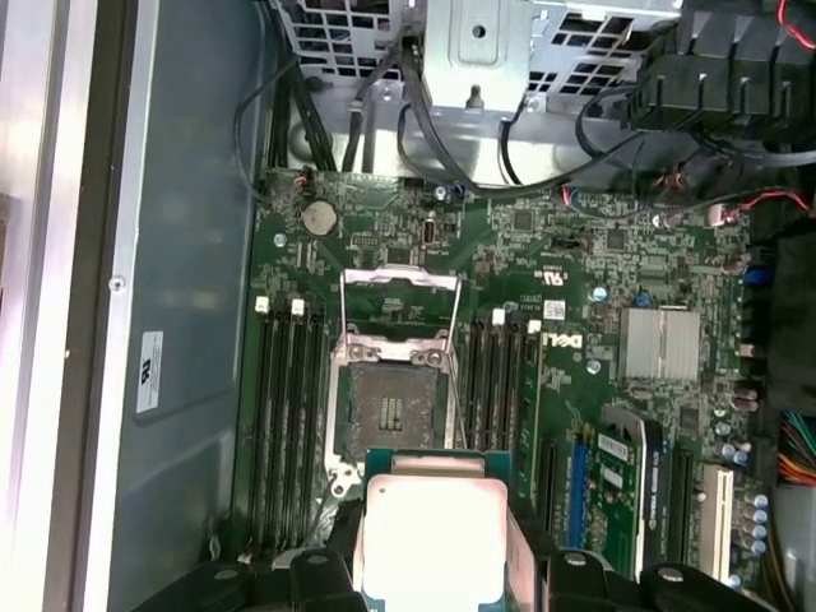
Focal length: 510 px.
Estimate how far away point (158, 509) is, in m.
0.210
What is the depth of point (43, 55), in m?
0.324
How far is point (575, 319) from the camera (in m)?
0.307
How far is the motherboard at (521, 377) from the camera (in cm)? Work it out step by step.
Actual span ≈ 30.4 cm
Edge pixels: (244, 356), (755, 395)
Span in the image = √((755 - 244)² + (395 - 356)²) = 512 px
Distance = focal length × actual span / span in the image = 510 × 30.4 / 512 = 30.3 cm
